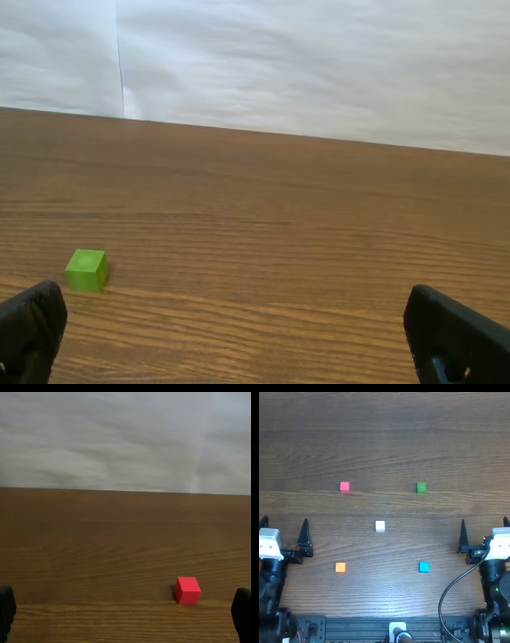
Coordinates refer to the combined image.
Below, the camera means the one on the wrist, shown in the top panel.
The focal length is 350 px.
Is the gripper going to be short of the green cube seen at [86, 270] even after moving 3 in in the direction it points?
yes
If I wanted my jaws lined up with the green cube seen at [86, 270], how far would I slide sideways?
left by 12.8 cm
